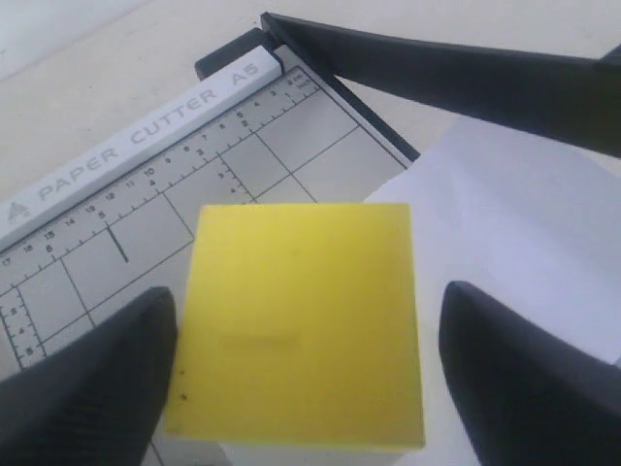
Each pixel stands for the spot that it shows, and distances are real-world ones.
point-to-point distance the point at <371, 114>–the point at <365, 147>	18 mm
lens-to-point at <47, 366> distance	76 mm
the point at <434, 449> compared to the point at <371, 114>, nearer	the point at <434, 449>
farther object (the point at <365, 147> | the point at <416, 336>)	the point at <365, 147>
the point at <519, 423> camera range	80 mm
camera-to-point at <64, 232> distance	206 mm
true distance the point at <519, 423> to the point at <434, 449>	83 mm
